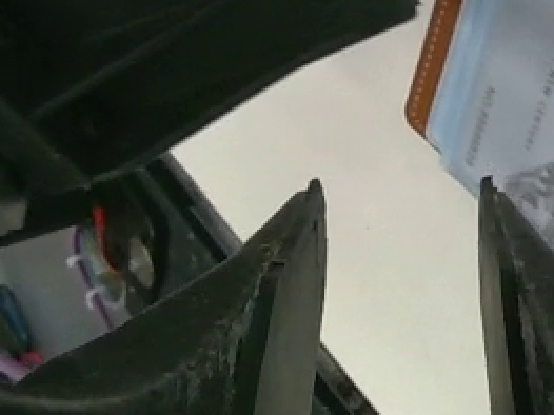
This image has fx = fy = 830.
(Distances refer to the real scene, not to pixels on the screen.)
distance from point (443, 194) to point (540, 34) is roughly 0.075 metres
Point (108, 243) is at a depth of 0.540 metres.
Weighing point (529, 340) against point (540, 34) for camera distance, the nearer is point (529, 340).
